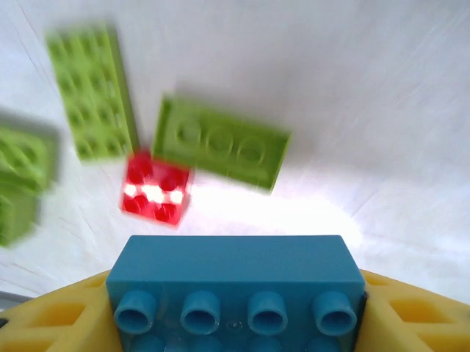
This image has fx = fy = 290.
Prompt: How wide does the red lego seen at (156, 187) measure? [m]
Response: roughly 0.032 m

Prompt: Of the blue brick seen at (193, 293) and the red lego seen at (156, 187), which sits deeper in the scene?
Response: the red lego

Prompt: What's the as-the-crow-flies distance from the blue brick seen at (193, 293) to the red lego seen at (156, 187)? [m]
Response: roughly 0.082 m

